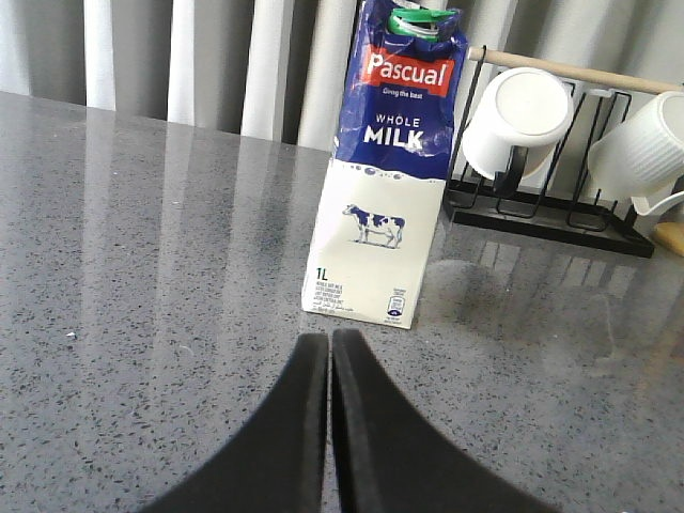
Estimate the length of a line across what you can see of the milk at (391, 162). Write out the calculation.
Physical size ~ 6.8 cm
Edges: (334, 150), (447, 174)
Size in the image = sqrt((447 - 334)**2 + (174 - 150)**2) = 116 px
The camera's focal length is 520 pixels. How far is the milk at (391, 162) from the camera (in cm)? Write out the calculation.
Depth = focal length * physical size / size in the image = 520 * 6.8 / 116 = 30.5 cm
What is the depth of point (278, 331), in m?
0.33
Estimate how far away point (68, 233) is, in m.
0.40
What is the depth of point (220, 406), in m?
0.26
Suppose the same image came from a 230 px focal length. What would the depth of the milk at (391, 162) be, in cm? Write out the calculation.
Depth = focal length * physical size / size in the image = 230 * 6.8 / 116 = 13.5 cm
